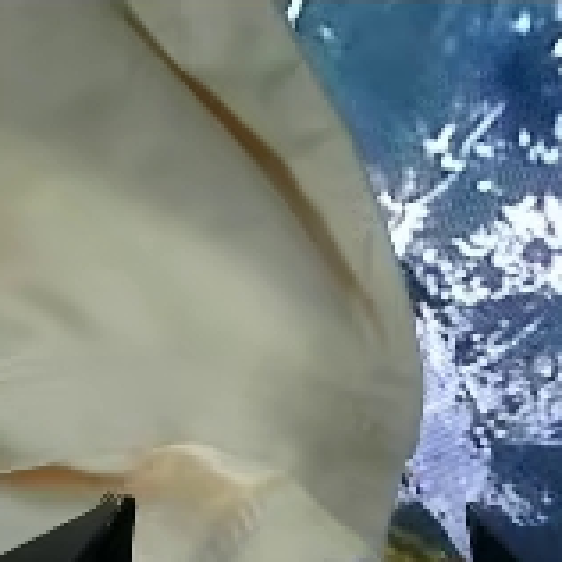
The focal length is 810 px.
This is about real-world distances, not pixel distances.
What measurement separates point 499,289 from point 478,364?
26mm

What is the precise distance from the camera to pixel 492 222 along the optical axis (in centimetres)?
24.6

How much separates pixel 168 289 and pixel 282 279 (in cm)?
3.6

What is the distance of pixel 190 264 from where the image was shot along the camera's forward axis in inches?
9.86

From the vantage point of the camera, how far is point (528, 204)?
243mm

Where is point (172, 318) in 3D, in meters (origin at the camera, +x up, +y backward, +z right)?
(-0.012, -0.258, -0.035)

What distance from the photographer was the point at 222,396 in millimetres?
266

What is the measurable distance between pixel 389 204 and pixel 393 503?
10.5 cm

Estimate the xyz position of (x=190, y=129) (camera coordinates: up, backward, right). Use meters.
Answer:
(0.044, -0.242, -0.027)

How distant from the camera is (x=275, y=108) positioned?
0.778 feet

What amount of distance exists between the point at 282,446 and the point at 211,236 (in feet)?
0.249

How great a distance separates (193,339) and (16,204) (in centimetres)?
6.9

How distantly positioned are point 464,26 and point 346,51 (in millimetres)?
31

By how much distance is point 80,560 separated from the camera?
0.504 feet

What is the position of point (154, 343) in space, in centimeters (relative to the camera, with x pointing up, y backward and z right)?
(-2.0, -26.2, -4.1)

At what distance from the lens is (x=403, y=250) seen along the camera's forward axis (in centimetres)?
25.1

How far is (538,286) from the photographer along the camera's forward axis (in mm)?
250

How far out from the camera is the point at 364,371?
261mm
